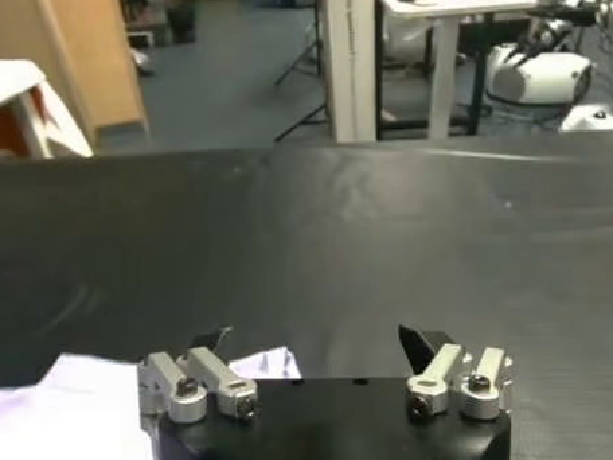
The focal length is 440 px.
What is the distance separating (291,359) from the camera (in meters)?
0.290

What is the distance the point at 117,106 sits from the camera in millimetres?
2532

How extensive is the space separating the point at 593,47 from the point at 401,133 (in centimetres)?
192.8

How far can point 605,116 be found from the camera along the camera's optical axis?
67.19 inches

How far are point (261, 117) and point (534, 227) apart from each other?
2.504m

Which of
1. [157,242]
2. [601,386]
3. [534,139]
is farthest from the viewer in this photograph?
[534,139]

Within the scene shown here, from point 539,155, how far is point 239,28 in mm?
4889

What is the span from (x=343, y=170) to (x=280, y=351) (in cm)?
24.9

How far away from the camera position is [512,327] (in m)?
0.298

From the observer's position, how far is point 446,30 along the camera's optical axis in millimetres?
1245

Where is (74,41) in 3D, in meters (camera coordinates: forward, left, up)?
(2.240, 1.196, 0.973)

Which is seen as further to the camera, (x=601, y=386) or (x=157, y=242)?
(x=157, y=242)

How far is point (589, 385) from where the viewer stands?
261 millimetres

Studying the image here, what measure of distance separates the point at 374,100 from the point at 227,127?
1.617 meters

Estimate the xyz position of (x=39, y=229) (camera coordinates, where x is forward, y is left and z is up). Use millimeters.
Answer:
(441, 272, 1)

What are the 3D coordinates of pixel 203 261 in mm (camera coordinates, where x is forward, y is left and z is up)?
(380, 89, -27)

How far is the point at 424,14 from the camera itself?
112.4 centimetres

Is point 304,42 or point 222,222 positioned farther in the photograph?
point 304,42

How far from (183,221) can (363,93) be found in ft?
2.910

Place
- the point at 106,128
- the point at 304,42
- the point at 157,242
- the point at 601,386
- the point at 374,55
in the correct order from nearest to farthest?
1. the point at 601,386
2. the point at 157,242
3. the point at 374,55
4. the point at 106,128
5. the point at 304,42

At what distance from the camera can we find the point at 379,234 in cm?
39.1

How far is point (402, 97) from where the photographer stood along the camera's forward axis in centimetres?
281.3

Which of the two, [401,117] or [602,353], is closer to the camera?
[602,353]
